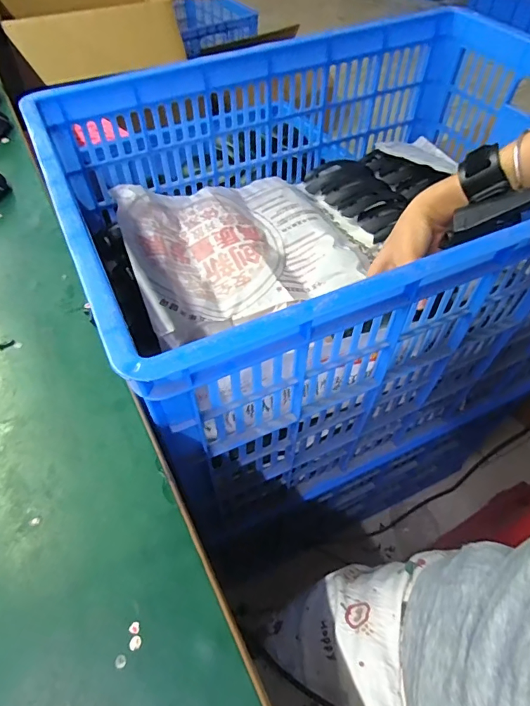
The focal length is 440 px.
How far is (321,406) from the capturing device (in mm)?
435

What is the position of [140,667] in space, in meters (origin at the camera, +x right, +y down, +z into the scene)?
(-0.067, 0.169, 0.224)

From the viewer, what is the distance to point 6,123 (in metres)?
0.58

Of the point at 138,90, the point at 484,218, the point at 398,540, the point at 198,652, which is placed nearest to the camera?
the point at 198,652

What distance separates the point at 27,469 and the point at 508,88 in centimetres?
77.5

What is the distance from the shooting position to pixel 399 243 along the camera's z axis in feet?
1.52

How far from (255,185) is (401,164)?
25.4 cm

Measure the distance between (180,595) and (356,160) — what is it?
2.479ft

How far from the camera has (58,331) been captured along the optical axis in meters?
0.37

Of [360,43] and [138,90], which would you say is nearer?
[138,90]

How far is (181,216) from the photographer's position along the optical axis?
67.4 centimetres

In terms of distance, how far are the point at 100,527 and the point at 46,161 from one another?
35.7 centimetres

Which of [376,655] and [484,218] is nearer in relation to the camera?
[376,655]

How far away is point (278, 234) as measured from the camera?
0.66 metres

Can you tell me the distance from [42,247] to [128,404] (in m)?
0.22

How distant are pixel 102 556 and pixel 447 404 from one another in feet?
1.77

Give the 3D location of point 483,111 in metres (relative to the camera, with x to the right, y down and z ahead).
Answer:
(0.339, -0.374, 0.705)

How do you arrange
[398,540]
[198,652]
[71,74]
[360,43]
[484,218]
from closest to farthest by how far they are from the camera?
1. [198,652]
2. [484,218]
3. [360,43]
4. [398,540]
5. [71,74]

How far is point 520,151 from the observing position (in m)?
0.39

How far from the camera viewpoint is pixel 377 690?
12.91 inches

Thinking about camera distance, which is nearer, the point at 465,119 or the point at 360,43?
the point at 360,43

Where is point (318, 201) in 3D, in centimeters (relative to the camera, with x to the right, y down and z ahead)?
(8.8, -24.9, 73.7)

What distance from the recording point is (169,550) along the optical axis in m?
0.26
